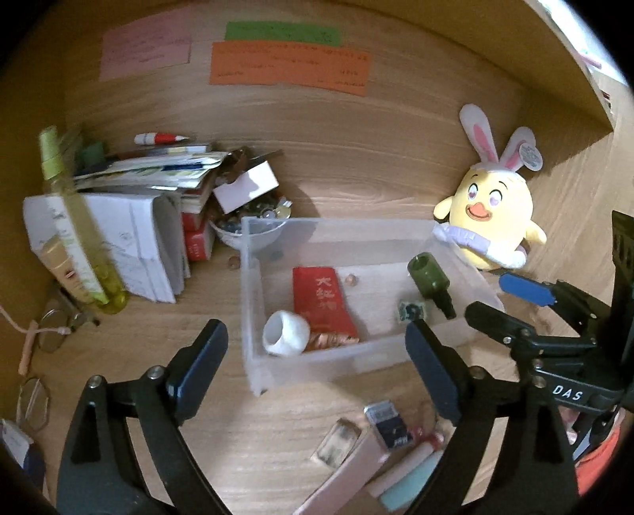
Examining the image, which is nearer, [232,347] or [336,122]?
[232,347]

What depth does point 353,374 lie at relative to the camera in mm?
214

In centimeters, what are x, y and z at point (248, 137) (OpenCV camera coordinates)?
(-9.2, -16.0, 29.1)

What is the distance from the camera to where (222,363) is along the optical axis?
203 mm

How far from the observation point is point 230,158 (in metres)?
0.25

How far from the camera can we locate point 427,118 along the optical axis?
306mm

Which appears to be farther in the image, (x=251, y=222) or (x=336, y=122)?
(x=336, y=122)

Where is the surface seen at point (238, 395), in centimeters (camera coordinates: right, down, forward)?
(-6.9, 12.4, 18.3)

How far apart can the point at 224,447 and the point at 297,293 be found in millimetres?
179

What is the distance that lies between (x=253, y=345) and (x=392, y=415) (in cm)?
13.7

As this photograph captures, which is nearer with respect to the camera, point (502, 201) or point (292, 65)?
point (292, 65)

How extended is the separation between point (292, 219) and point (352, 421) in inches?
8.34

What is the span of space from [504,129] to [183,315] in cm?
59.9

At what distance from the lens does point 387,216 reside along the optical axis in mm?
419

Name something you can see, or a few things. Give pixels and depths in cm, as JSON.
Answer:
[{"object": "red packet", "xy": [321, 301], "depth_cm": 26.1}]

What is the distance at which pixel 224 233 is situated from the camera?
270mm

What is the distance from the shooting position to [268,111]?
273 millimetres

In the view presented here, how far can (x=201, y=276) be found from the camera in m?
0.28
